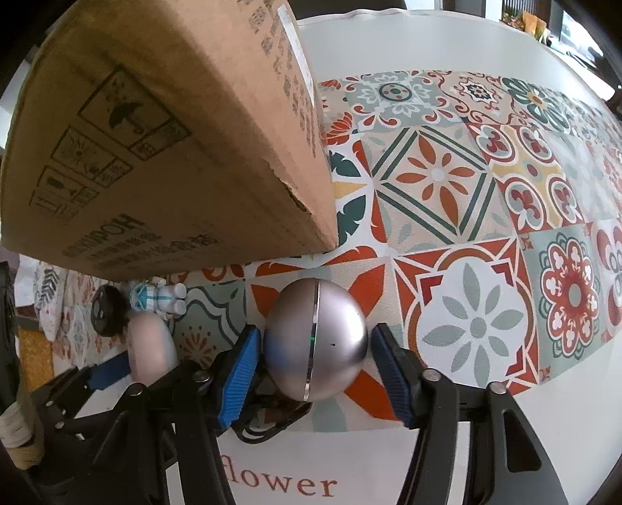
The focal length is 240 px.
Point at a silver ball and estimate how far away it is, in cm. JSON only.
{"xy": [311, 362], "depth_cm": 10.2}
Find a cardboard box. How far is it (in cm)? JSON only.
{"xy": [165, 146], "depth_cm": 4.1}
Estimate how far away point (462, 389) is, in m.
0.069
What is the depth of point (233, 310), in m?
0.150
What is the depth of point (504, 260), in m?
0.112
